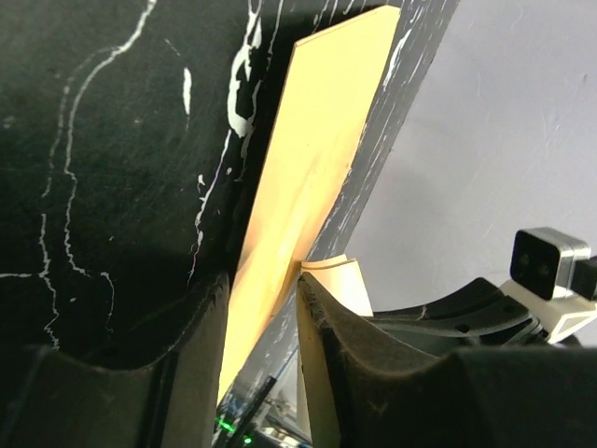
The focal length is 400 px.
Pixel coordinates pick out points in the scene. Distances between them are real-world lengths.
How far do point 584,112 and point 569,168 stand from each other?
0.212 feet

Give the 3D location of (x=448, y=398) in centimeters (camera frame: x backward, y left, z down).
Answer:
(-3.5, -1.3, 1.5)

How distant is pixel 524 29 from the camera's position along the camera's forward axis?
18.54 inches

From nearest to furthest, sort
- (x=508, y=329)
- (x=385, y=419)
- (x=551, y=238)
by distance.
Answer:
(x=385, y=419), (x=508, y=329), (x=551, y=238)

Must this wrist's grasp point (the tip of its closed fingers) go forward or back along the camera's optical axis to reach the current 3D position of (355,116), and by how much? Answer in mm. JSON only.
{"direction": "forward", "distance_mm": 76}

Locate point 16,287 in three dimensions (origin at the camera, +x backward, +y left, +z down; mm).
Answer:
(-62, 47, 11)

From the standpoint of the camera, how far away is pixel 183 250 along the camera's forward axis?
0.11m

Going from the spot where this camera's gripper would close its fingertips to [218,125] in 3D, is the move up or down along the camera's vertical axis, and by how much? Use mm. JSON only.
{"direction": "up", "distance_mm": 44}

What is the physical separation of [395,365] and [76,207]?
61mm

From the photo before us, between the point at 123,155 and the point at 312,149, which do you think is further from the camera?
the point at 312,149

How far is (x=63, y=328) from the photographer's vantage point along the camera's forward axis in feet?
0.26

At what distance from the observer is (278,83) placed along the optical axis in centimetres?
12.1

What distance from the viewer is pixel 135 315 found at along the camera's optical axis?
0.10 meters

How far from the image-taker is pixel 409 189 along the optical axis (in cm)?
57.7

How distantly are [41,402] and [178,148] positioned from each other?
64 mm

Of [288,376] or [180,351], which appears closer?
[180,351]

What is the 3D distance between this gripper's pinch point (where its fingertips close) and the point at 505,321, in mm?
185

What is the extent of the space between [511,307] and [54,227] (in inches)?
10.90

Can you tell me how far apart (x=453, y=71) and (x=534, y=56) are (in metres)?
0.08

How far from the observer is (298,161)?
165 millimetres

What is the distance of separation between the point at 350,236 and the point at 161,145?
1.695 ft

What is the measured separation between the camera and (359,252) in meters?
0.64

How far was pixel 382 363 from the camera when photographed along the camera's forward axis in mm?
68

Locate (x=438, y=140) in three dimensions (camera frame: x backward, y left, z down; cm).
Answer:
(-54.2, -18.2, -10.9)

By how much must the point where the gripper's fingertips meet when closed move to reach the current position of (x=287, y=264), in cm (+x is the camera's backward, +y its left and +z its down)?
(-9.9, -0.8, 0.6)

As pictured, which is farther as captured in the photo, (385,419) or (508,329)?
(508,329)

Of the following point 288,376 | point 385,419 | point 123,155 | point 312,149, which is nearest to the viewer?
point 385,419
